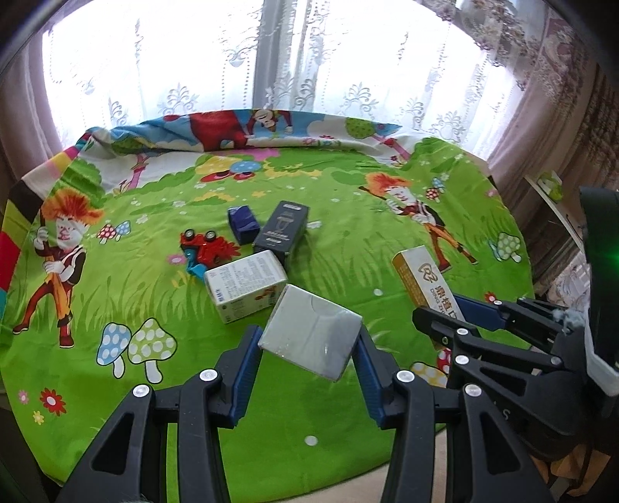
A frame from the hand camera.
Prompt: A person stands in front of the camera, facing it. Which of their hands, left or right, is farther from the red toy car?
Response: Left.

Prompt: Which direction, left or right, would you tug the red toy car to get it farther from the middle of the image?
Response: Left.

